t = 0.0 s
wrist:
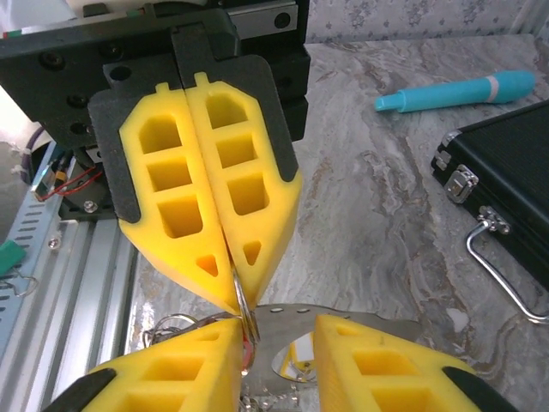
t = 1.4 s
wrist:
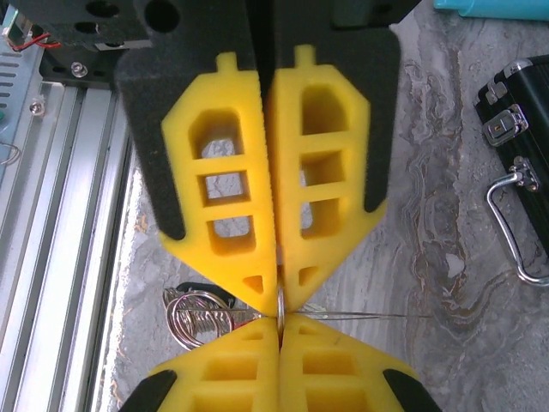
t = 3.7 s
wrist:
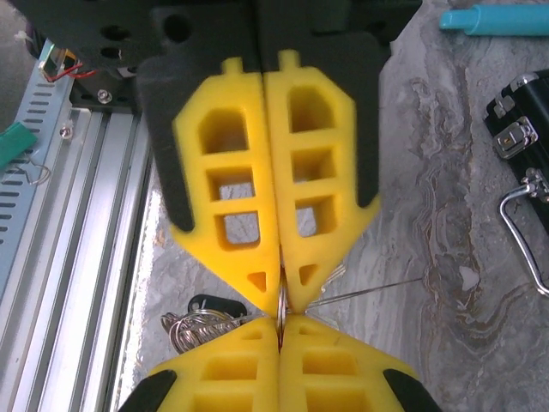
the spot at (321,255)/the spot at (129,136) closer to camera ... spot at (321,255)
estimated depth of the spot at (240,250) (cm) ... 8
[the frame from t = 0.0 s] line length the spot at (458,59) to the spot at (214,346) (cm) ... 68
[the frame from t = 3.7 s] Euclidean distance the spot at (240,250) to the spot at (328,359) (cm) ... 3
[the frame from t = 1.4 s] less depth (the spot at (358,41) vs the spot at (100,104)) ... spot at (358,41)
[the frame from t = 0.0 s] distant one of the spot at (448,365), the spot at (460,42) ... spot at (460,42)
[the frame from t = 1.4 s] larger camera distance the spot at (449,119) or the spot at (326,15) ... spot at (449,119)
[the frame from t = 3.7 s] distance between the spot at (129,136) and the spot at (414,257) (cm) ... 29
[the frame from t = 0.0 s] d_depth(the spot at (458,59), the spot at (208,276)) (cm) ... 50
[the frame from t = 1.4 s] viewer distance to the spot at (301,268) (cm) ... 8
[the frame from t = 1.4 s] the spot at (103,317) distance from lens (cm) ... 25
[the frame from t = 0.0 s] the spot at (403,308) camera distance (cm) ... 31
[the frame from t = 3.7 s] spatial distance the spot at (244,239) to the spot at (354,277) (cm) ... 10
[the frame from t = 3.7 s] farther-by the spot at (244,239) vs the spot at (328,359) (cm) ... 23
